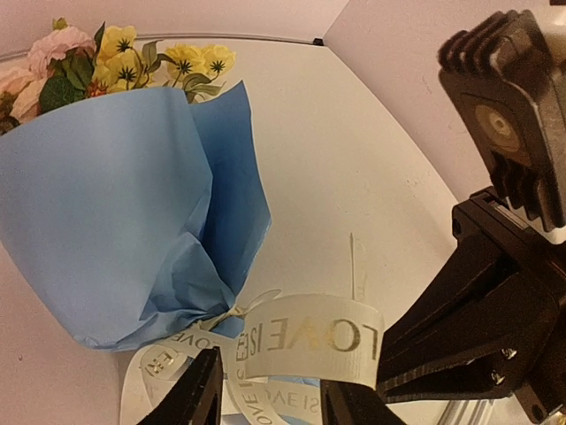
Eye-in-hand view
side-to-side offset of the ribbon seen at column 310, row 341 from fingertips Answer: It's 9 millimetres right.
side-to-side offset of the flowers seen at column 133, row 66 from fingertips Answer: It's 171 millimetres left.
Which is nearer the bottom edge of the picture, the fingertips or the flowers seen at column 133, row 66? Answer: The fingertips are nearer the bottom of the picture than the flowers seen at column 133, row 66.
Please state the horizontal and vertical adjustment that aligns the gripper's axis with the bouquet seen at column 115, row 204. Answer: Shift 83 millimetres left and 28 millimetres up.
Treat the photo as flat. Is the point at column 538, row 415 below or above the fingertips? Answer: The point at column 538, row 415 appears below the fingertips in the photo.
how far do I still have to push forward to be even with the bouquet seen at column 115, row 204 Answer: Around 64 millimetres forward.
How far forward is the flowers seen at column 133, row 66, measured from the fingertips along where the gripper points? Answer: Estimated 284 millimetres.
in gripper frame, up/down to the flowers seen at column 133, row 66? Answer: Go 106 millimetres up.
